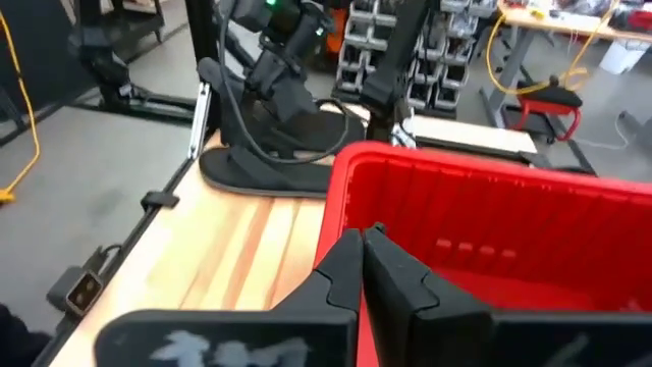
Operator: What's the camera depth reading for the spot at (19,313)? Measure in millimeters. Roughly is fine. Number only.
Robot: 1205
Operator: What is the depth value of the spot at (276,206)? Measure in millimeters. Roughly is fine. Number only.
Robot: 585
Operator: If I'm looking through this camera, how far away is the spot at (56,302)? Measure in millimeters. Roughly is fine. Number only.
Robot: 392
Operator: What is the distance between the spot at (294,22) and the spot at (355,182), measured point to point? Measure in millimeters. Roughly is fine. Number only.
Robot: 205
Operator: The spot at (28,147) and the spot at (294,22): which one is nearer to the camera?
Robot: spot at (294,22)
Operator: Which one is farther, camera-wise: the spot at (172,258) or the spot at (355,182)?
Robot: spot at (172,258)
Operator: I need the actual distance from the spot at (276,206) to the spot at (172,258), not the on-screen one. Measure in millimeters. Roughly is fine. Number only.
Robot: 185
